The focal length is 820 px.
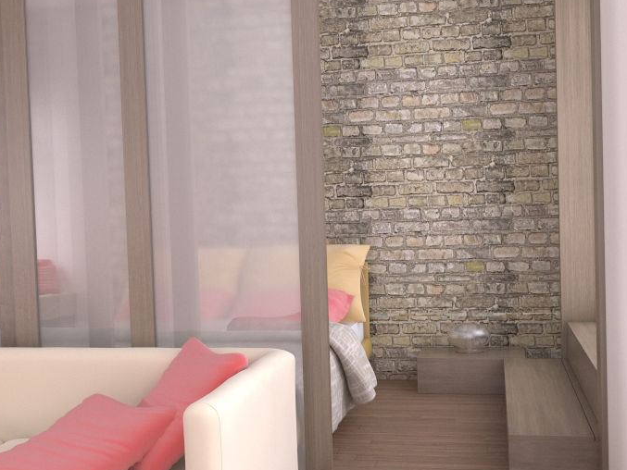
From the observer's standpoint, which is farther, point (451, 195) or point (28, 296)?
point (451, 195)

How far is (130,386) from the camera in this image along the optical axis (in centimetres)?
302

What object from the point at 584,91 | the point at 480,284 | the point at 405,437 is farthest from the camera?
the point at 480,284

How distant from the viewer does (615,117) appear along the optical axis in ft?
9.73

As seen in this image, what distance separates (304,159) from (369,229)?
9.42 feet

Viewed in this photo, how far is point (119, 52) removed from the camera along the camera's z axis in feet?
10.6

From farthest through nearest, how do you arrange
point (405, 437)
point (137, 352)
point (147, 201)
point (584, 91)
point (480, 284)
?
point (480, 284), point (584, 91), point (405, 437), point (147, 201), point (137, 352)

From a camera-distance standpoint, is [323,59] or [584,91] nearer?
[584,91]

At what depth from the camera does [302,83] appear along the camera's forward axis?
10.1 feet

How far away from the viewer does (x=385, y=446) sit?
4277 millimetres

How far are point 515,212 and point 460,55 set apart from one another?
1166 mm

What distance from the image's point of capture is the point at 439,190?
581cm

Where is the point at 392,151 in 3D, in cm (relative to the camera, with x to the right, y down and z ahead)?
(56, -60, 587)

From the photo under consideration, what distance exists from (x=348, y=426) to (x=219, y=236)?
193cm

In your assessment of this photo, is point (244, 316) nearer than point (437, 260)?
Yes

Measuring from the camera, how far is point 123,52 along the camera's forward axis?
128 inches

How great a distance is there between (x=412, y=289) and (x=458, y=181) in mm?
833

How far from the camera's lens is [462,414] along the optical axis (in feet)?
15.9

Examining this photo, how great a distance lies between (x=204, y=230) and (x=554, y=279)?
10.6ft

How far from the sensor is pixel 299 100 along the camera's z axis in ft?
10.2

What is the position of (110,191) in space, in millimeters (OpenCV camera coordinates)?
(-821, -178, 3343)

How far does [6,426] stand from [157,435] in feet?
3.08

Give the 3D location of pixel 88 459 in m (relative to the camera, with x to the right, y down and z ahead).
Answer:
(-0.65, 0.65, 2.39)
